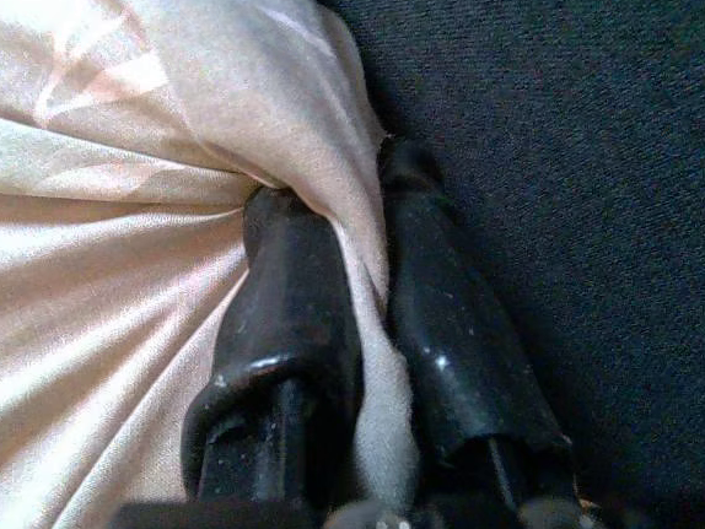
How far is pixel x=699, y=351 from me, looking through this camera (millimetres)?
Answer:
109 millimetres
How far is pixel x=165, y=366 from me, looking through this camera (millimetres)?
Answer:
89 millimetres
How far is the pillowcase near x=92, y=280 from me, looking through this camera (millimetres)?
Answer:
93 millimetres
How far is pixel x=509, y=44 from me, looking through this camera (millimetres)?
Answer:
105 millimetres
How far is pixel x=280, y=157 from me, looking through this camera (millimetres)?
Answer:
65 millimetres
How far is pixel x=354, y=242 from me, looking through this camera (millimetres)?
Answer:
62 millimetres
